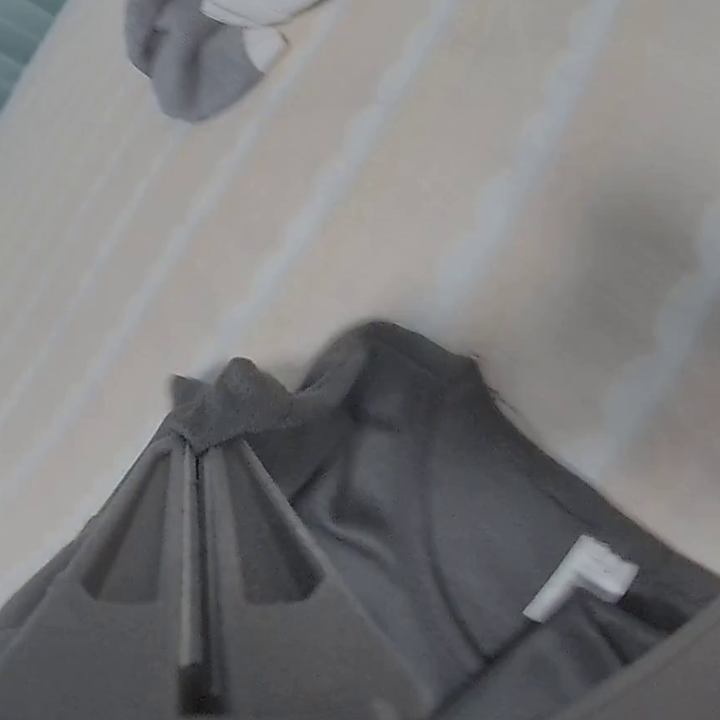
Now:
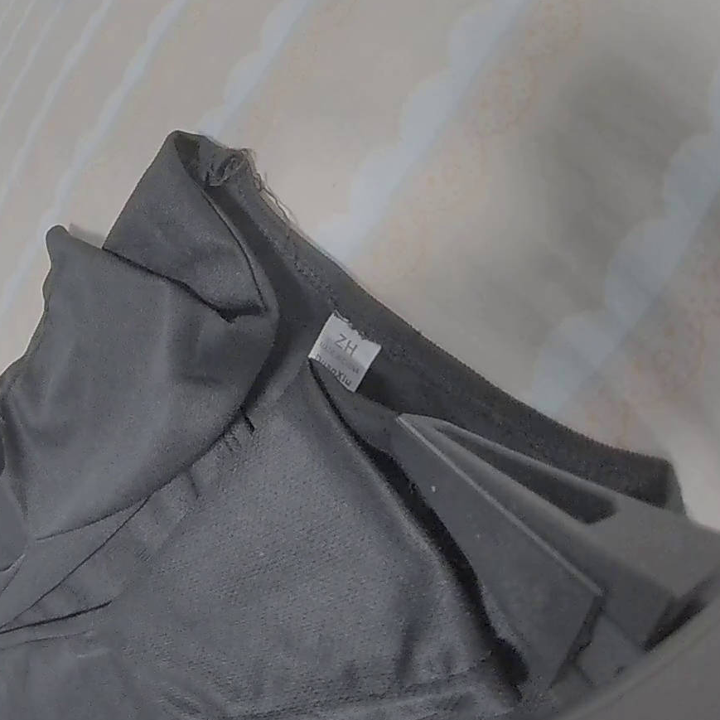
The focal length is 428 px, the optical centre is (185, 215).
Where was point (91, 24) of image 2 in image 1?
[224, 165]
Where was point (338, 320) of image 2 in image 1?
[590, 541]
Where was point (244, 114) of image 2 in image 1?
[468, 310]
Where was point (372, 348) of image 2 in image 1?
[629, 569]
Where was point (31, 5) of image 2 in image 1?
[131, 129]
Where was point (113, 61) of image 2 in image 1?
[265, 216]
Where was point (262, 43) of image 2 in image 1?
[479, 223]
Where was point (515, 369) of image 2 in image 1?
out of view
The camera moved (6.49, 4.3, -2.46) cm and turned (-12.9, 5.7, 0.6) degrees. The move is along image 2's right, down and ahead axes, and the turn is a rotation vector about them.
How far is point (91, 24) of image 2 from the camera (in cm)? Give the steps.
Match in image 1: (224, 165)
Lens distortion: too large to triangulate
Depth ≈ 28.8 cm
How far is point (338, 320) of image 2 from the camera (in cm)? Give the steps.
Match in image 1: (590, 541)
Lens distortion: too large to triangulate
Depth ≈ 13.0 cm
